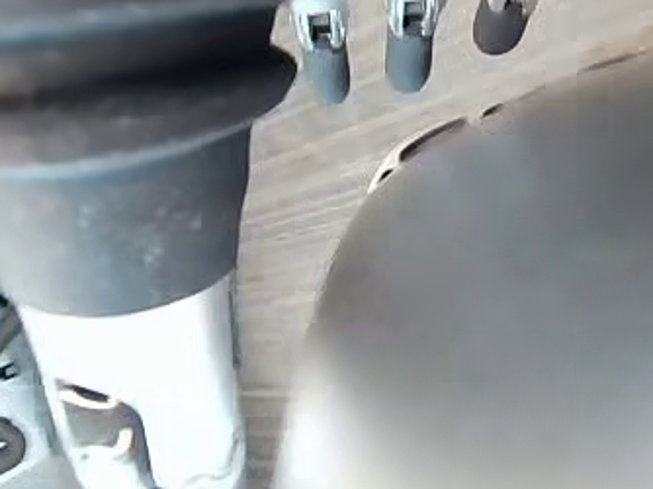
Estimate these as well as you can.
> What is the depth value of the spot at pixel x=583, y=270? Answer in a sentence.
The camera is separated from the spot at pixel x=583, y=270 by 0.076 m.
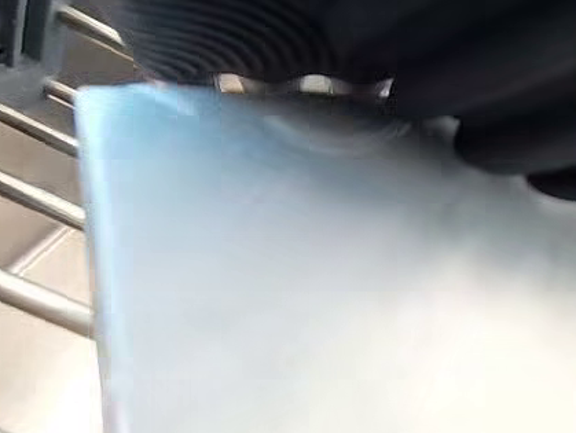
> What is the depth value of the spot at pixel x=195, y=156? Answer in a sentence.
The camera is separated from the spot at pixel x=195, y=156 by 0.074 m.
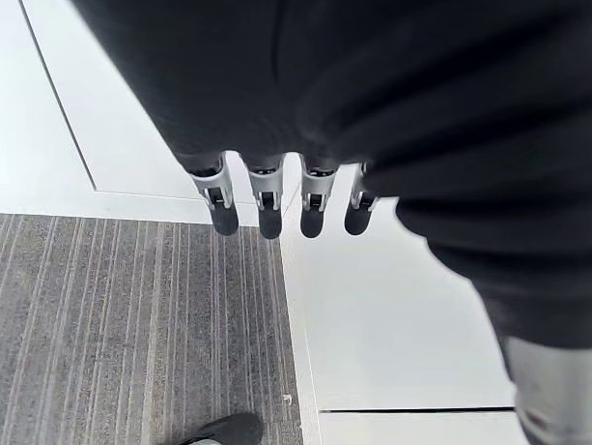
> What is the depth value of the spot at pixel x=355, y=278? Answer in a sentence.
The camera is separated from the spot at pixel x=355, y=278 by 0.388 m.
